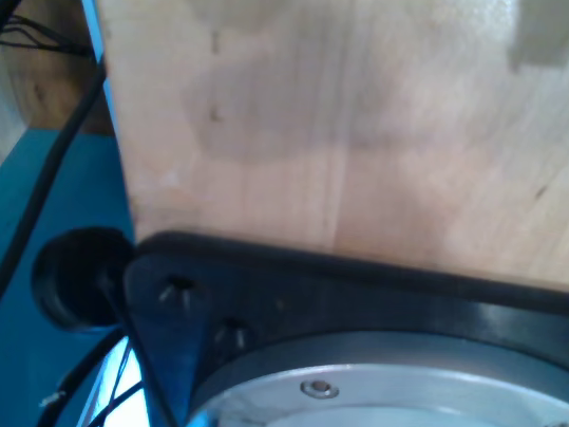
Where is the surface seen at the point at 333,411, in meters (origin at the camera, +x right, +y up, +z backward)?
(0.011, -0.044, -0.142)

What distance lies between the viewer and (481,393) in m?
0.14

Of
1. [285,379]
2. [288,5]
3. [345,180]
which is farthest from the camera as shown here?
[285,379]

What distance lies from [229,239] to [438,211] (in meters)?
0.04

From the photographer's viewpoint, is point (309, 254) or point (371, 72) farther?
point (309, 254)

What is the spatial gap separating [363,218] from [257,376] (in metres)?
0.04

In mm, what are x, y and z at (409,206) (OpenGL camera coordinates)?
(23, 1, -121)

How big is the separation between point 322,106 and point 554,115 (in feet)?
0.12

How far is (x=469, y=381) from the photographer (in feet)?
0.43

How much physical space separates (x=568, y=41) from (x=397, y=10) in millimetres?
25

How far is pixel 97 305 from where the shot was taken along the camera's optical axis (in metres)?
0.15

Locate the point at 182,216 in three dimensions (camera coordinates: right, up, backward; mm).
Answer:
(-21, -1, -133)

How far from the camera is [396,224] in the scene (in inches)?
4.92

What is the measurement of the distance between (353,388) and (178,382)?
0.05 meters

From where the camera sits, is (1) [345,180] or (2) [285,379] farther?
(2) [285,379]

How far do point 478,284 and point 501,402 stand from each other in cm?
2.6

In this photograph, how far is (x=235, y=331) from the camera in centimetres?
14.8

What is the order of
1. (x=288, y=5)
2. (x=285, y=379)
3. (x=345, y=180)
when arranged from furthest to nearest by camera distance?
(x=285, y=379) → (x=345, y=180) → (x=288, y=5)

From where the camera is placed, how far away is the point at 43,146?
117.7 centimetres

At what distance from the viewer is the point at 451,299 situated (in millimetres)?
129

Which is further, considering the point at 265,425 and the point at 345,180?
the point at 265,425

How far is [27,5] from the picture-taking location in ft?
3.13

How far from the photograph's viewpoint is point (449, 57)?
98mm
